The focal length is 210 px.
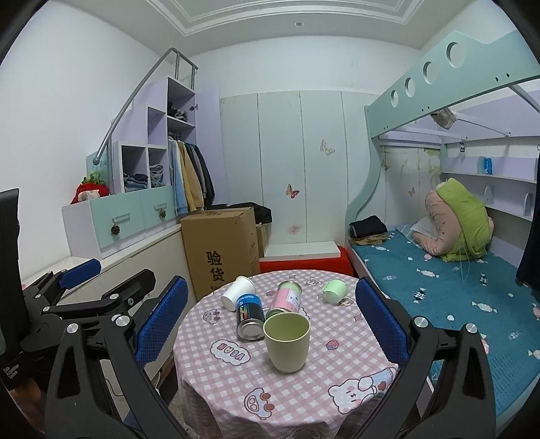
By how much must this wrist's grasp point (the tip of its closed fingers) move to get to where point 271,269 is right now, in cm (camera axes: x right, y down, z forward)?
(1.3, 36.6, 152.5)

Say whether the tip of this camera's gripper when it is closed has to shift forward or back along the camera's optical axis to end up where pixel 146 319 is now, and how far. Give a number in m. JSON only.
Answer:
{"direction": "back", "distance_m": 0.058}

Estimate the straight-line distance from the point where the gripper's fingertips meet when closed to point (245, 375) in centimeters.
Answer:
31.8

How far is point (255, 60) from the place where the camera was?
65.71 inches

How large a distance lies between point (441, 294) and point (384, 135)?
147.8cm

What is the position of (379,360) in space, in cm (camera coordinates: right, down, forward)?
(21.4, 27.3, 29.5)

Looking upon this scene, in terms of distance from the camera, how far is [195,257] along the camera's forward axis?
1.346m

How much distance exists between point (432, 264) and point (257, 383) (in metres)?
1.397

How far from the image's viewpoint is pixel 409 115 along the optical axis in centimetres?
91.4

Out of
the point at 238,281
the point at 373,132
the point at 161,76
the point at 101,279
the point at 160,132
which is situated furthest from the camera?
the point at 161,76

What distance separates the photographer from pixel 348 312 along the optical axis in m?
0.471

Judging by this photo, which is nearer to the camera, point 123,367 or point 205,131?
point 123,367

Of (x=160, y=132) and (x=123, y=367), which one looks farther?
(x=160, y=132)

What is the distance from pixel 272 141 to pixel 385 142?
1.087m

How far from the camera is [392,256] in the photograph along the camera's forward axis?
134.2cm

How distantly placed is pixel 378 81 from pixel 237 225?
1.968m

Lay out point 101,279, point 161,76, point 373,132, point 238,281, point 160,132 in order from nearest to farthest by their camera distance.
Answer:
point 238,281
point 101,279
point 160,132
point 373,132
point 161,76

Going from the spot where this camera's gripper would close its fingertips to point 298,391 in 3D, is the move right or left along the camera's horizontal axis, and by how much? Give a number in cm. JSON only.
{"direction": "right", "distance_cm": 4.9}

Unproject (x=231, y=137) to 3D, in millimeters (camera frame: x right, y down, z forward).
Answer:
(-365, -776, 1855)

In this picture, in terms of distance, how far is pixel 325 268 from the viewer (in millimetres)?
1603

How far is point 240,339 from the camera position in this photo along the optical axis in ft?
1.366

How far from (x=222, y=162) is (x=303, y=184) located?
2.554 ft

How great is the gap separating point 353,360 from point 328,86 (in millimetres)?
2091

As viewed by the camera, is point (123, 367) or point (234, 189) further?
point (234, 189)

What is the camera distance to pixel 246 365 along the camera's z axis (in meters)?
0.338

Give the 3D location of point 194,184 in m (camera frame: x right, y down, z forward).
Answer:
(-0.577, -0.269, 1.529)

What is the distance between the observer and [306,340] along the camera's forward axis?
298 millimetres
